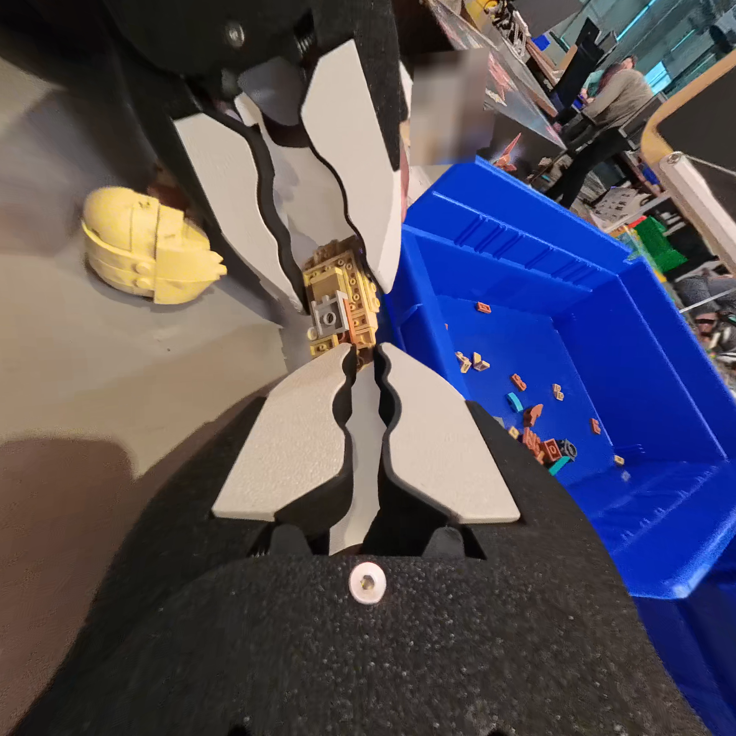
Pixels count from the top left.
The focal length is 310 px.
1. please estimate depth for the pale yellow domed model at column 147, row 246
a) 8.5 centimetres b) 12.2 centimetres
b)
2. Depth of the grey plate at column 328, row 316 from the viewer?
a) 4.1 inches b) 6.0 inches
b)
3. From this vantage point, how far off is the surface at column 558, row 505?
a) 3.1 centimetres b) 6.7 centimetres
b)
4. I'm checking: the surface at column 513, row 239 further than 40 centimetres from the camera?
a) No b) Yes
a)
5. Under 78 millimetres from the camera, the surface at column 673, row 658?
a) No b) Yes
a)
